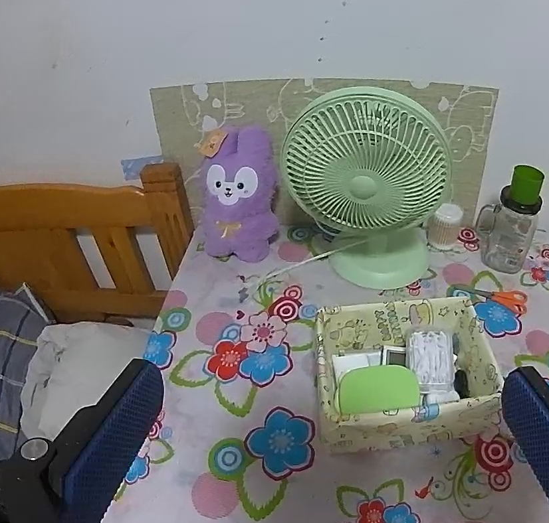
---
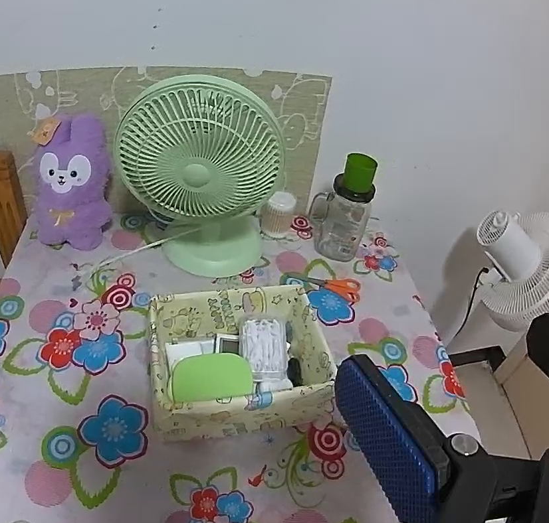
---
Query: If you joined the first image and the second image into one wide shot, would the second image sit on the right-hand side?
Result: yes
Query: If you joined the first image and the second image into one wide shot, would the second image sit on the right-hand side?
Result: yes
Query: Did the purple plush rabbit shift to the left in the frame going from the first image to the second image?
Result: yes
